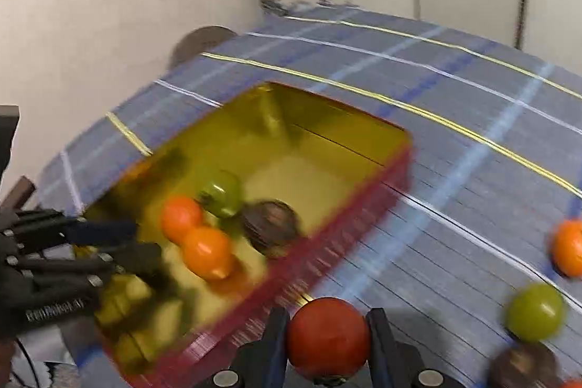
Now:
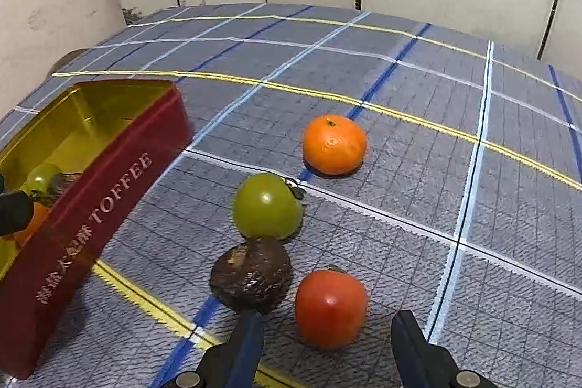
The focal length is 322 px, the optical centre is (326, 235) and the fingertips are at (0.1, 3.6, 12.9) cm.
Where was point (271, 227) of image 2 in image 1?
[544, 336]
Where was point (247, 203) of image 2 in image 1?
[534, 312]
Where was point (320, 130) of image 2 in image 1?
[573, 237]
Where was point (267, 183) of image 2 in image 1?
[547, 294]
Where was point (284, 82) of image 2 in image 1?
[505, 145]
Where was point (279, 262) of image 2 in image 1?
[554, 373]
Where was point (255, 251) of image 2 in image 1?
[541, 365]
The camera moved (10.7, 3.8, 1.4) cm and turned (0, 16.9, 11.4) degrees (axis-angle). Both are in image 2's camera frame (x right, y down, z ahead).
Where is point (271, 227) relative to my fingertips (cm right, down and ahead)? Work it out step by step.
Match in image 1: (544, 336)
Lens distortion: too large to triangulate
Depth by eye ≈ 15.5 cm
Right of the camera = (x - centre x) · depth / focal length = (271 - 326) · 15.5 / 322 = -2.6 cm
Down from the camera = (y - centre y) · depth / focal length = (227 - 235) · 15.5 / 322 = -0.4 cm
Offset = (right, down, depth) - fingertips = (-2.6, -0.4, 15.5) - (0.1, 3.6, 12.9) = (-2.7, -4.0, 2.6) cm
Between the fingers? no
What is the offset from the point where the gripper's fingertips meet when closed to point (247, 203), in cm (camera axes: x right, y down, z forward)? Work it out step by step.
Match in image 1: (534, 312)
Lens distortion: too large to triangulate
Depth by eye ≈ 15.3 cm
Right of the camera = (x - centre x) · depth / focal length = (247 - 326) · 15.3 / 322 = -3.8 cm
Down from the camera = (y - centre y) · depth / focal length = (203 - 235) · 15.3 / 322 = -1.5 cm
Offset = (right, down, depth) - fingertips = (-3.8, -1.5, 15.3) - (0.1, 3.6, 12.9) = (-3.9, -5.1, 2.4) cm
Between the fingers? no
